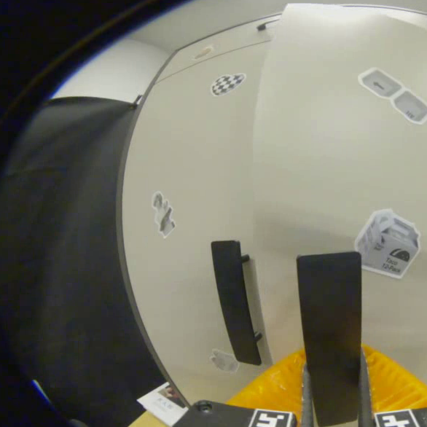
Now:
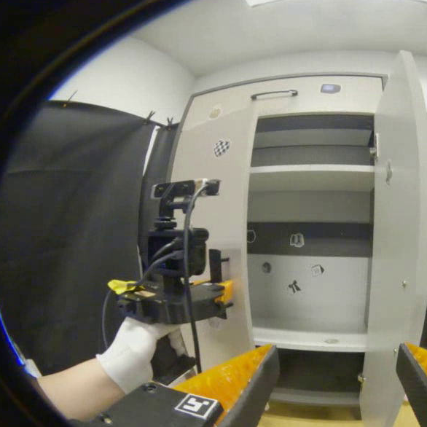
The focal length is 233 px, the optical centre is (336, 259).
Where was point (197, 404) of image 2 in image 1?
on the gripper
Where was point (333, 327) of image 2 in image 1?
hidden
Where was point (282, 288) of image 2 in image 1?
hidden
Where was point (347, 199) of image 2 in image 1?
hidden
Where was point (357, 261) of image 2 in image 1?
hidden
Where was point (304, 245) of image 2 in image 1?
hidden
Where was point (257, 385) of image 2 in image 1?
on the gripper
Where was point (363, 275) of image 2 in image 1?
out of view
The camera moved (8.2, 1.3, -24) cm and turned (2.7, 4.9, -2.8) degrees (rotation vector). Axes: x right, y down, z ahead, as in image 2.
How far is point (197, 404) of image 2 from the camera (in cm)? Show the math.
Match in image 1: it moves with the camera, so can't triangulate
Depth ≈ 6.3 cm
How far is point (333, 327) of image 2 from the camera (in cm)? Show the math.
Match in image 1: hidden, so can't triangulate
Depth ≈ 68.0 cm
